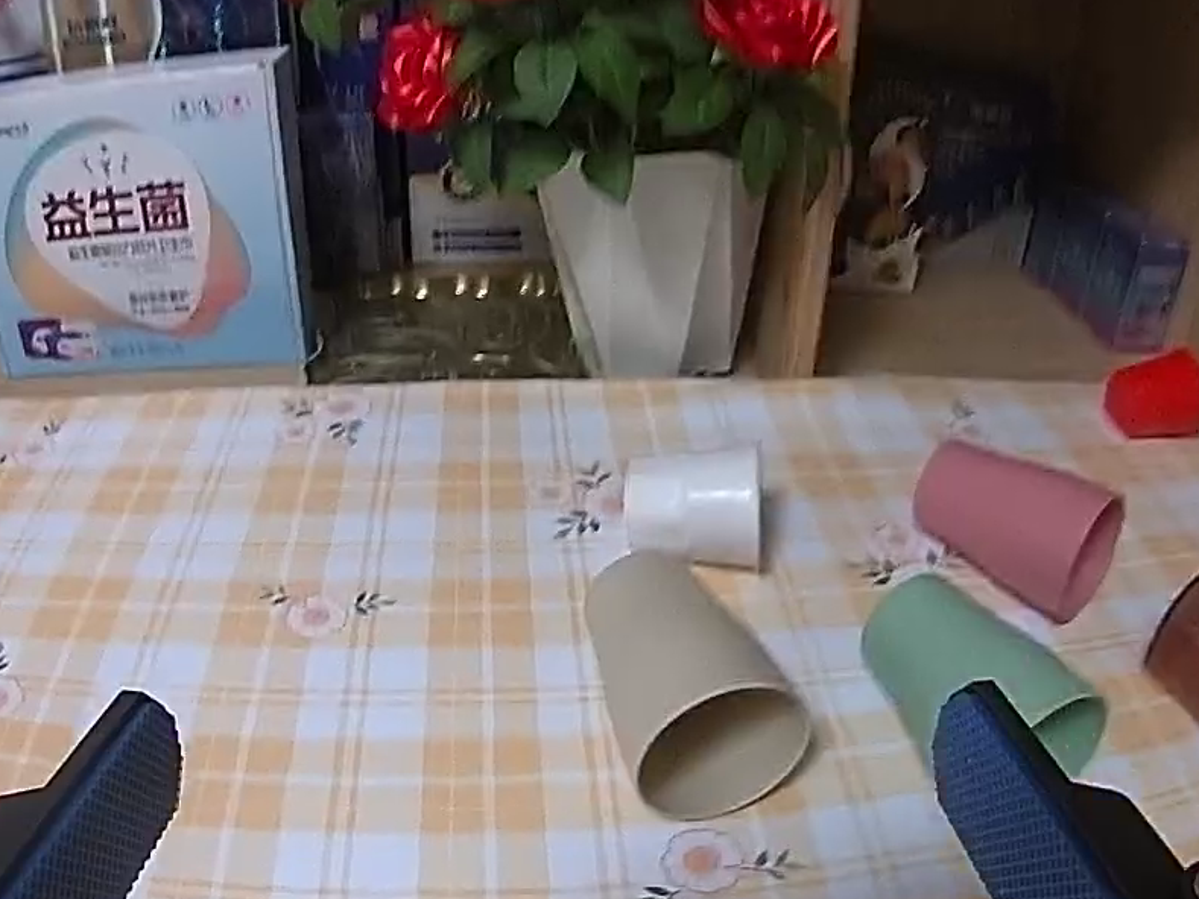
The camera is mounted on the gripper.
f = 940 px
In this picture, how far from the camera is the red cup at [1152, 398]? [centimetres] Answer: roughly 56.7 centimetres
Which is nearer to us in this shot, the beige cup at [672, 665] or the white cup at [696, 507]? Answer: the beige cup
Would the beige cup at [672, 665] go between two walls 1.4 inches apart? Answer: no
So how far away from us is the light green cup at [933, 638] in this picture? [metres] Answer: roughly 0.358 metres
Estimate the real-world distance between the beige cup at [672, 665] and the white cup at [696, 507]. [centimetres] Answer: roughly 12.4 centimetres
